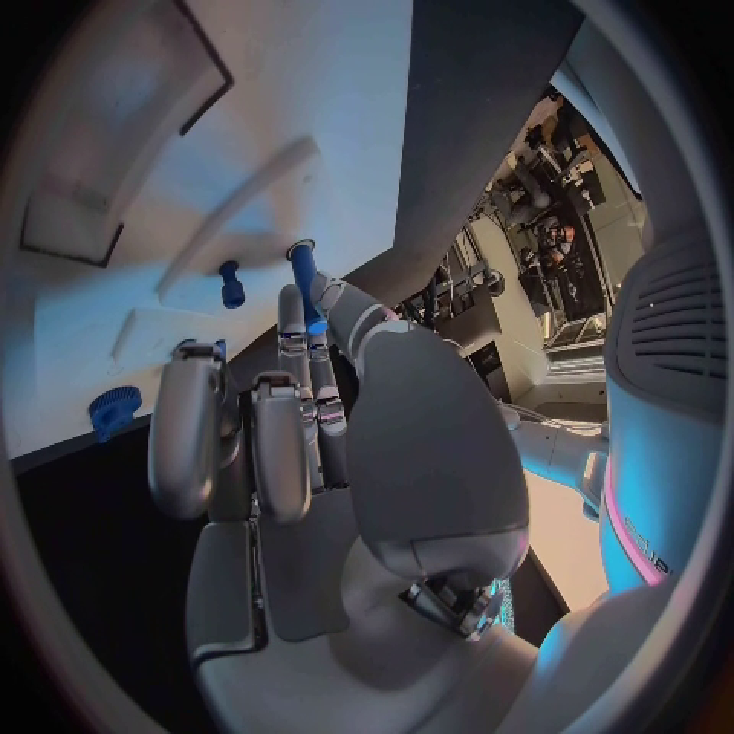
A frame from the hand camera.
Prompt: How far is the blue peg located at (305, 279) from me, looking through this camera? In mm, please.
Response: 126 mm

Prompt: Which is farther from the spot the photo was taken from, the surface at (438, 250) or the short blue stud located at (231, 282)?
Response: the surface at (438, 250)

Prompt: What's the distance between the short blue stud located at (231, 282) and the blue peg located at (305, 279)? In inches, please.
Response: 1.8 in

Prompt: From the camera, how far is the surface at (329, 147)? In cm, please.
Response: 7.6 cm

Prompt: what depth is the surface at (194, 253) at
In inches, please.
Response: 3.1 in

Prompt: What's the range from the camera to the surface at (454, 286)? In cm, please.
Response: 134.8 cm

